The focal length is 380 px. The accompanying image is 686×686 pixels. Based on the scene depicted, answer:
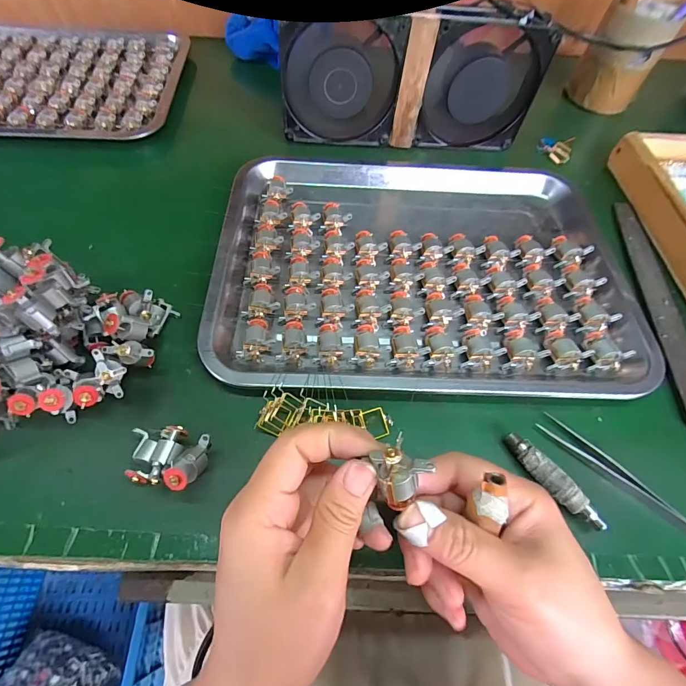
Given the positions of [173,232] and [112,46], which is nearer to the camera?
[173,232]

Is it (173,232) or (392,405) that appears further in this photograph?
(173,232)

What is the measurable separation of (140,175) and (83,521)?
35.2 centimetres

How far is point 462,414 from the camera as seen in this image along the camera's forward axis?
0.283m

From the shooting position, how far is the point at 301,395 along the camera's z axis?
0.863 ft

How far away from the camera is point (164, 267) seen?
0.340 meters

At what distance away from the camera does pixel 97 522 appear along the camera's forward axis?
0.228m

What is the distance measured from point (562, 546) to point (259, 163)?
387 millimetres

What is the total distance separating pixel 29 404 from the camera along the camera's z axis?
0.233m

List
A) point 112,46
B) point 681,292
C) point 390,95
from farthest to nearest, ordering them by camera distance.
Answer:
point 112,46 → point 390,95 → point 681,292

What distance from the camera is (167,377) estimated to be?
282 mm

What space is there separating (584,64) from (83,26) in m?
0.711

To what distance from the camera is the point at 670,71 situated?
2.207 feet

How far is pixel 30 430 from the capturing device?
254mm

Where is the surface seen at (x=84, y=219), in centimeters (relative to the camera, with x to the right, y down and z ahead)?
(-25.1, -12.0, 36.5)

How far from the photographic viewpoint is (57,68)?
473 millimetres

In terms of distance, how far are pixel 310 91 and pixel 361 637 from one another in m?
0.589

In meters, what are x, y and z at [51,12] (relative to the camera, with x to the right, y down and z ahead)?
(-0.420, -0.474, 0.540)

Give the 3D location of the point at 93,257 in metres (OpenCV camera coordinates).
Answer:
(-0.224, -0.077, 0.337)

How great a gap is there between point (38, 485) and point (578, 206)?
51.0cm

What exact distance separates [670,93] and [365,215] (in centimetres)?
70.5

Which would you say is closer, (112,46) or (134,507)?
(134,507)

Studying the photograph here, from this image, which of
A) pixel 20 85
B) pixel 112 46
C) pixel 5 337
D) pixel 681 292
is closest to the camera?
pixel 5 337
